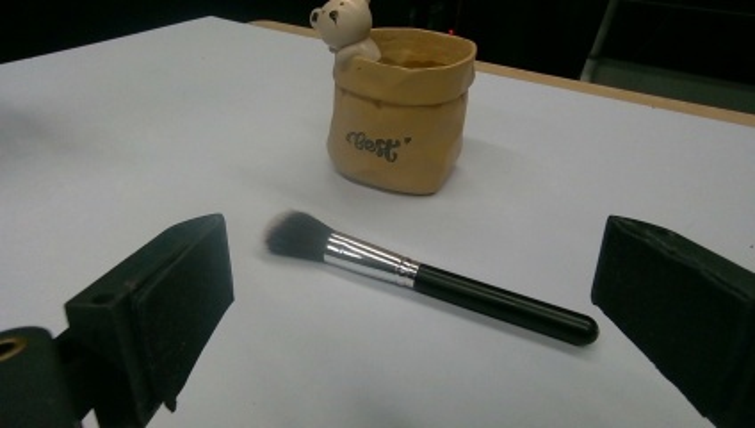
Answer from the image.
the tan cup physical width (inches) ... 2.8
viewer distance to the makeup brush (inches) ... 7.3
